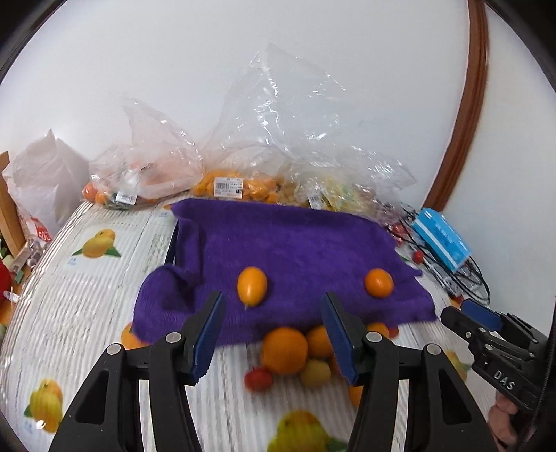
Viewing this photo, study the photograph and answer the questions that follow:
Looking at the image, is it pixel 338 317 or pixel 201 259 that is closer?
pixel 338 317

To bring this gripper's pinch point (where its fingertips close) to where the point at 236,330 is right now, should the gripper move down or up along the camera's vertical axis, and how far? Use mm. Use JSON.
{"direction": "down", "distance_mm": 41}

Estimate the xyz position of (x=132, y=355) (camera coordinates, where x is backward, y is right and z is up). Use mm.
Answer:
(-62, -56, -46)

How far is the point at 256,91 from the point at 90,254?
12.15 inches

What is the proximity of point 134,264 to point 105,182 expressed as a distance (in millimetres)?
166

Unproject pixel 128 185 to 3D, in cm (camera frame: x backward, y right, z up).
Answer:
(-28.1, -23.7, 9.1)

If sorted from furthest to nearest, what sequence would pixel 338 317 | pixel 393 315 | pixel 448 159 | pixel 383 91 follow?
pixel 448 159 → pixel 383 91 → pixel 393 315 → pixel 338 317

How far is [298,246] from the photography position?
1.055ft

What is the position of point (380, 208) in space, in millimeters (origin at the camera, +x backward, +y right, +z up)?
(-353, 193, 60)

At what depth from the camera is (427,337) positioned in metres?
0.22

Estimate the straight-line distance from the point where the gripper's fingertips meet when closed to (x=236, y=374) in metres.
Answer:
0.10

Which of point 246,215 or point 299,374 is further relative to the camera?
point 246,215

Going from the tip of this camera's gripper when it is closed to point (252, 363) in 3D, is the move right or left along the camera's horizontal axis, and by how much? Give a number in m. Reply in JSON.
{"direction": "left", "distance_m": 0.020}

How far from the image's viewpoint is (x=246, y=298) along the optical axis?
209 mm

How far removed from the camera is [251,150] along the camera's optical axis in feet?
1.07

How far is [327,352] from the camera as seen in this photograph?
176 mm

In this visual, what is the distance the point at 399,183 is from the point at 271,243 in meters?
0.24

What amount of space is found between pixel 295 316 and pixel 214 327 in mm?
112

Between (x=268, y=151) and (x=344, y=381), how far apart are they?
0.33 m

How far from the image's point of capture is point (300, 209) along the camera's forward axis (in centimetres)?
35.1

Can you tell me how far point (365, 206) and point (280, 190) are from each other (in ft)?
0.52

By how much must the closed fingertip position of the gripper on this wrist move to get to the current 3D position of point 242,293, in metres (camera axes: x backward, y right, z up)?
(-0.080, -0.031, -0.018)

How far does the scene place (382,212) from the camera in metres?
0.35

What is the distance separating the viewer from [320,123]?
30.3 centimetres

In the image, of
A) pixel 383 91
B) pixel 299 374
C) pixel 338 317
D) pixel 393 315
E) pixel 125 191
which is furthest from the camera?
pixel 383 91

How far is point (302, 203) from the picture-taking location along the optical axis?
1.256 ft

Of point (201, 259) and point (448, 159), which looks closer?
point (201, 259)
